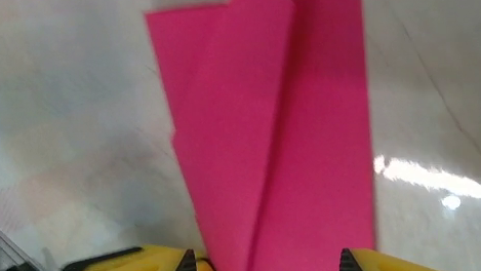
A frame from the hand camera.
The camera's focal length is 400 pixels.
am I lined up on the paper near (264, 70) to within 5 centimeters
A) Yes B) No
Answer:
A
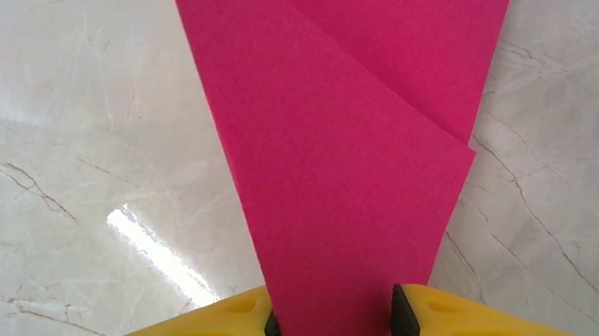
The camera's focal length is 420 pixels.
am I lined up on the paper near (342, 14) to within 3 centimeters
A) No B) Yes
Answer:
A
